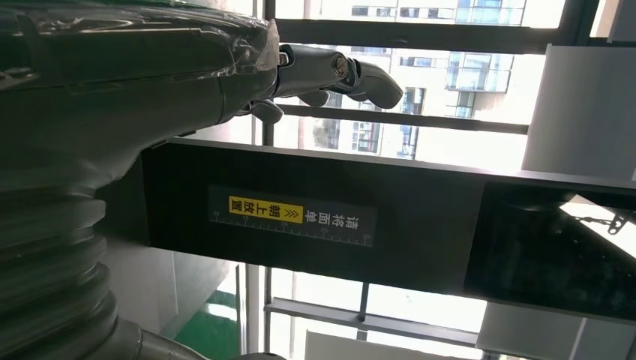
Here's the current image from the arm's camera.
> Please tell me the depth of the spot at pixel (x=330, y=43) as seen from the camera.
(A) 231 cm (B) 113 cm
(A) 231 cm
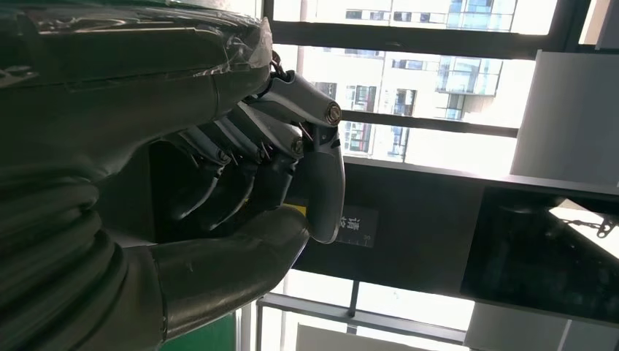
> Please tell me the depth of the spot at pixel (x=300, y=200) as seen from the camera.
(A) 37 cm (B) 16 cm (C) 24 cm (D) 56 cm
(A) 37 cm
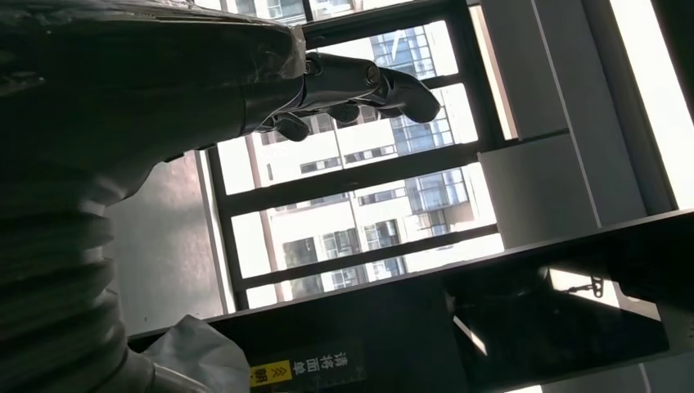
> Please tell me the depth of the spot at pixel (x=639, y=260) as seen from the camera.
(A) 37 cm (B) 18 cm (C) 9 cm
(A) 37 cm
